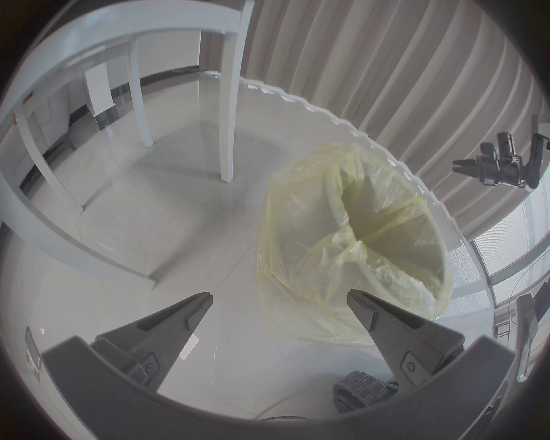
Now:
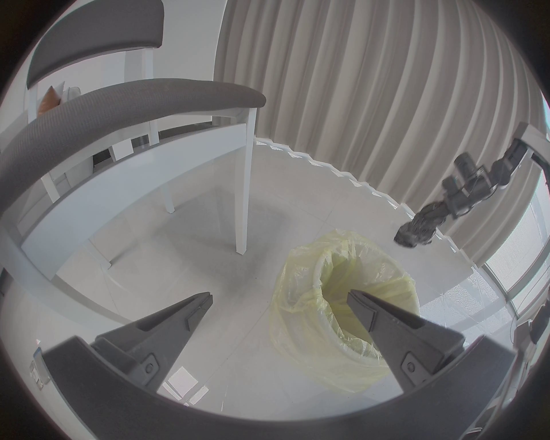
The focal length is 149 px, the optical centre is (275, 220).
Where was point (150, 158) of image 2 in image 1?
moved
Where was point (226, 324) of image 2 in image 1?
[204, 255]
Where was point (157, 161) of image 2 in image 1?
moved
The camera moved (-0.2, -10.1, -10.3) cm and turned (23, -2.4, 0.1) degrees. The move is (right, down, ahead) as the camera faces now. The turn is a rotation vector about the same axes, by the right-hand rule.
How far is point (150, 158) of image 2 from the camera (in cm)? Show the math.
Match in image 1: it moved, so can't triangulate
Estimated depth ≈ 10.3 cm
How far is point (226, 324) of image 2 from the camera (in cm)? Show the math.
Match in image 1: (204, 255)
Lens distortion: too large to triangulate
Estimated depth ≈ 34.0 cm
